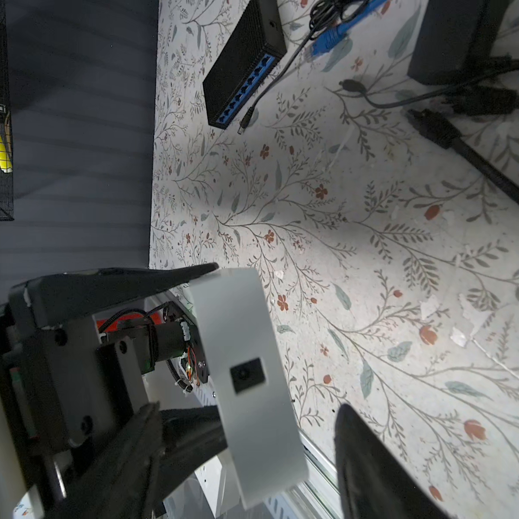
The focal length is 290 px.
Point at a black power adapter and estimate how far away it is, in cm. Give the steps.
Pixel: (459, 26)
Endpoints: (420, 27), (490, 50)
Span in the image = √((490 - 420)² + (50 - 27)²) = 74 px
Physical span ≈ 4.1 cm
Distance from the camera = focal length × physical span / span in the image = 290 × 4.1 / 74 = 16.1 cm
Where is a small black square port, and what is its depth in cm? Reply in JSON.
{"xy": [246, 373], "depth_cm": 9.0}
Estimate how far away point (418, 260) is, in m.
0.208
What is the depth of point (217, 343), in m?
0.088
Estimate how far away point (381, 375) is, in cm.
23.3
